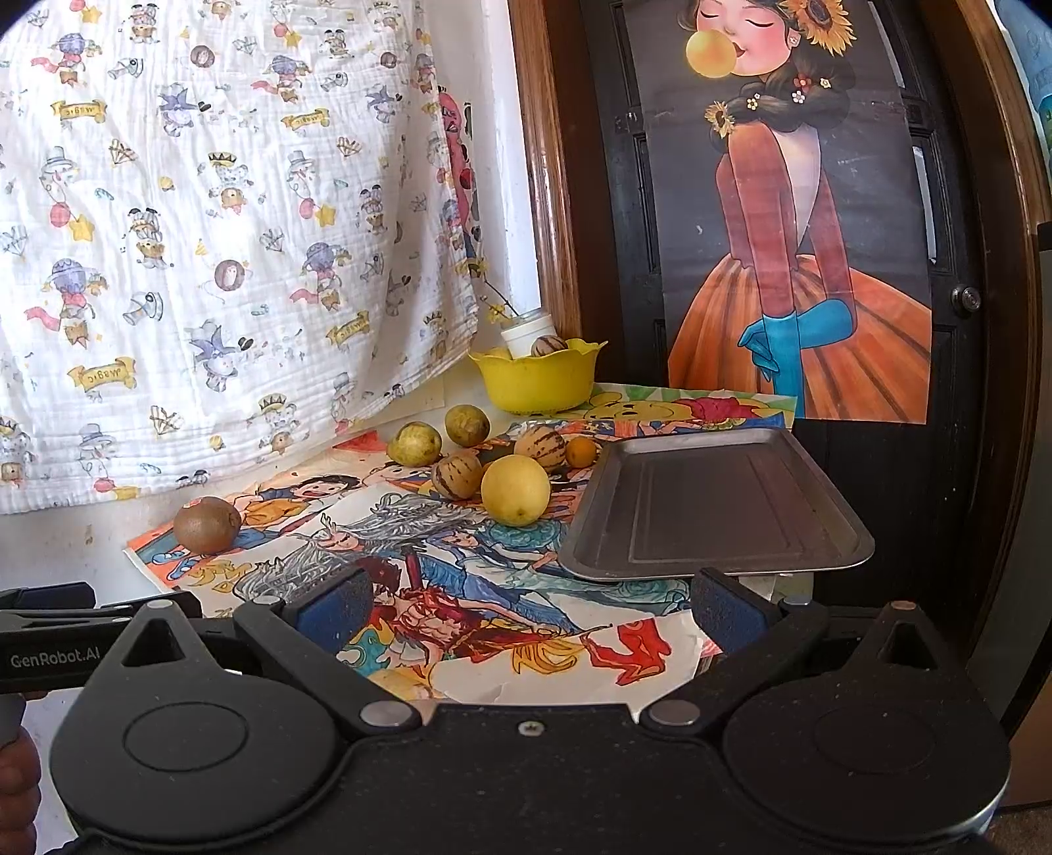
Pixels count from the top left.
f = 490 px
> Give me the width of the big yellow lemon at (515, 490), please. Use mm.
54 millimeters
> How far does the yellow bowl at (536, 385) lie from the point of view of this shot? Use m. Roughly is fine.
0.71 meters
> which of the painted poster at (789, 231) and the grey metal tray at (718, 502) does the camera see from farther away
The painted poster
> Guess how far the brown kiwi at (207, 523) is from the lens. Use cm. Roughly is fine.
34 centimeters
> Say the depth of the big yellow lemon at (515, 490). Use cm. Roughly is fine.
37 centimeters
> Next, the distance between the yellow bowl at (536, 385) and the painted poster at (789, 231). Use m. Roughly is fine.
0.62 meters
